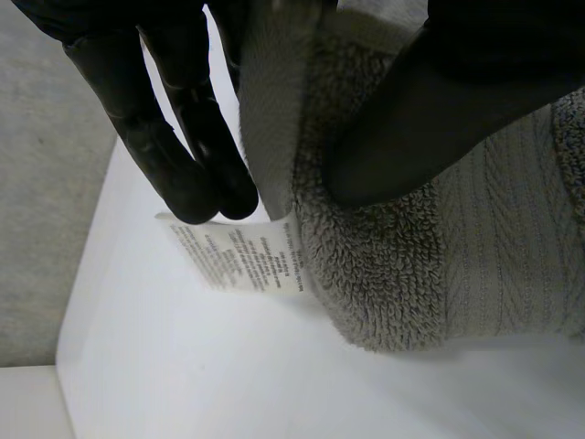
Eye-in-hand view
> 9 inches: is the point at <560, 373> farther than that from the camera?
Nope.
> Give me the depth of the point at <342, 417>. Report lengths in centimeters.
17.3 centimeters.
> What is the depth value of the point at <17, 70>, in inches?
19.8 inches.
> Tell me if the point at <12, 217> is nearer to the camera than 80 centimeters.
Yep.
